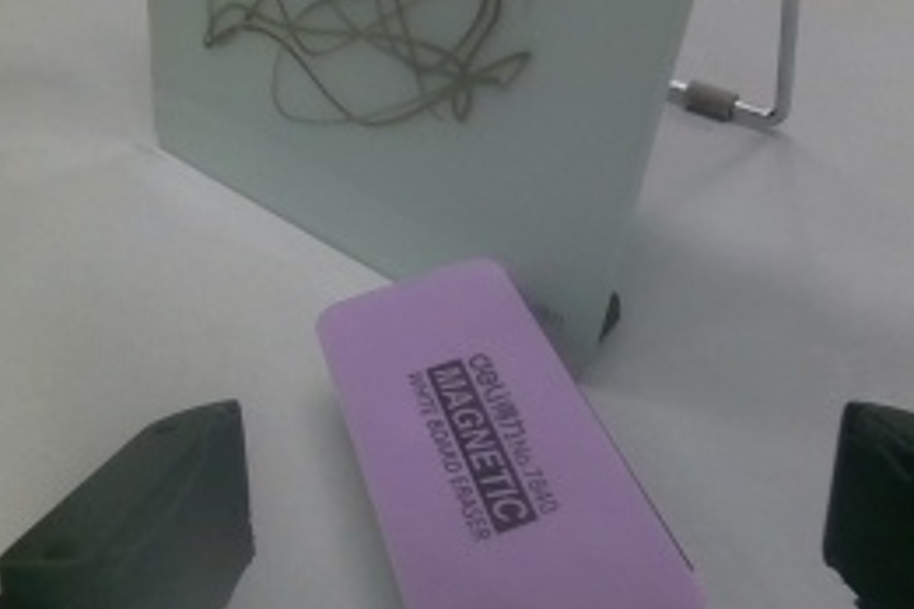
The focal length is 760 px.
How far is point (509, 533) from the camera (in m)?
0.143
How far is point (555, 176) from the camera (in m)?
0.185
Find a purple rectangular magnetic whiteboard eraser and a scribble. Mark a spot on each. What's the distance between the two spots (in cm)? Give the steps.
Purple rectangular magnetic whiteboard eraser: at (551, 596), depth ≈ 13.5 cm
Scribble: at (330, 19), depth ≈ 21.8 cm
Offset in the image plane ≈ 15.3 cm
Depth offset = 21.8 - 13.5 = 8.3 cm
Straight-line distance = √(offset in the image plane² + depth offset²) = √(15.3² + 8.3²) = 17.4 cm
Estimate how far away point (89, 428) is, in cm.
20.9
